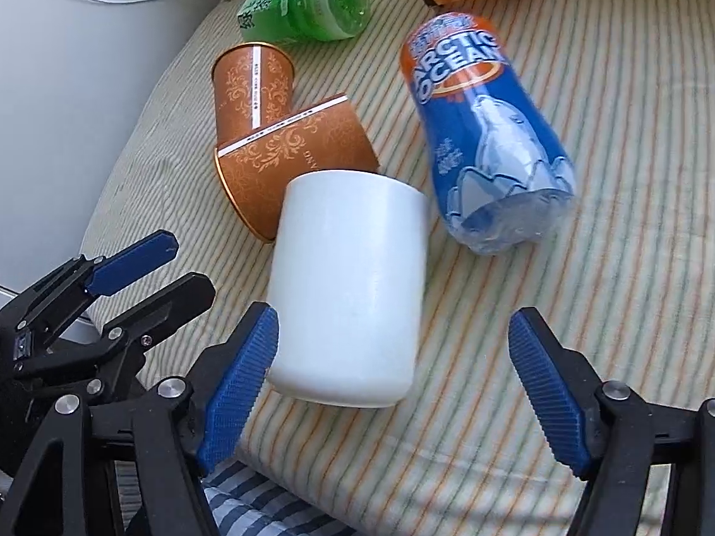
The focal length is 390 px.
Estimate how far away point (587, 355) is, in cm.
15.7
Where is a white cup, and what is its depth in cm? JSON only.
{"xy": [347, 285], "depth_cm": 14.9}
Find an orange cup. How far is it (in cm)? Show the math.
Pixel: (322, 137)
Edges: (230, 200), (365, 133)
Apparent size = √((365 - 230)² + (200 - 133)²) = 151 px
Actual size ≈ 8.4 cm
Distance from the camera = focal length × actual size / apparent size = 390 × 8.4 / 151 = 21.7 cm
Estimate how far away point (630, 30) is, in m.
0.220
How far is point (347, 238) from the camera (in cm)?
15.4
